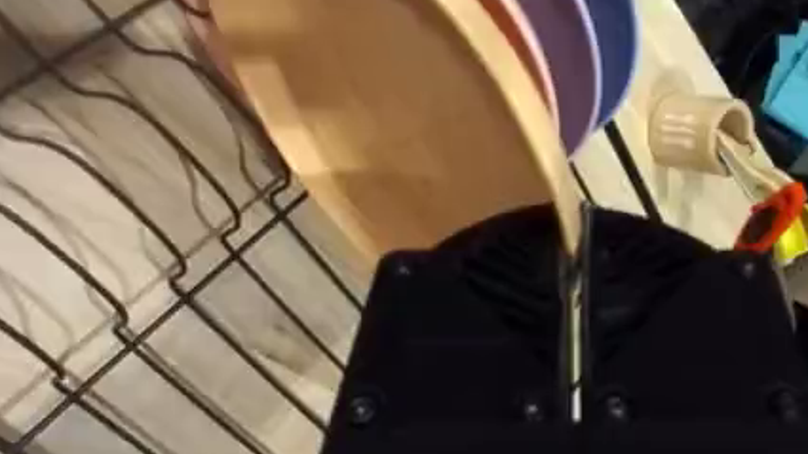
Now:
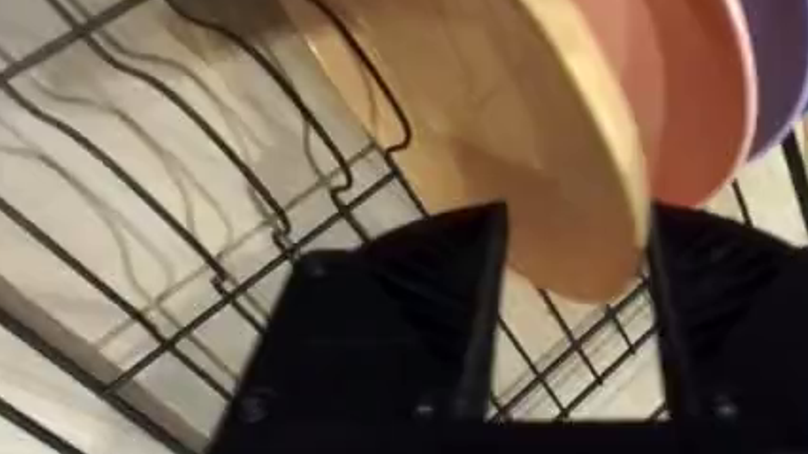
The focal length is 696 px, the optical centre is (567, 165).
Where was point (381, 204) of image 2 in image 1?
[269, 246]
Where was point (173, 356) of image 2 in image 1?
[81, 408]
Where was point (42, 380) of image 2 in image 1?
out of view
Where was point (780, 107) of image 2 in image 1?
[582, 101]
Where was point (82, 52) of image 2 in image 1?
out of view
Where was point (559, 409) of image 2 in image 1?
hidden
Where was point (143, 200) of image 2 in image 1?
[40, 263]
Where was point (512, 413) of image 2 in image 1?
hidden
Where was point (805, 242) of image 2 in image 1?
hidden
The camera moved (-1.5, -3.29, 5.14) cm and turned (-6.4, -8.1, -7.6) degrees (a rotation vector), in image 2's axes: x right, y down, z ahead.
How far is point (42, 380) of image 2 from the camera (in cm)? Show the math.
Match in image 1: out of view, so can't triangulate
Depth by eye: about 26.5 cm
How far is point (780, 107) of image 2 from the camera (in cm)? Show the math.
Match in image 1: (582, 101)
Lens distortion: small
Without the rotation = (582, 101) rotated by (6.4, 8.1, 7.6) degrees = (696, 29)
Parallax in x = 696 - 780 = -84 px
Pixels from centre = 696 - 567 = 129 px
Depth = (focal length * move right - pixels from centre * move ahead) / parallax = (696 * (-1.5) - 129 * 5.14) / (-84) = (-1044 - 663.06) / (-84) = -1707.06 / (-84) = 20.3 cm
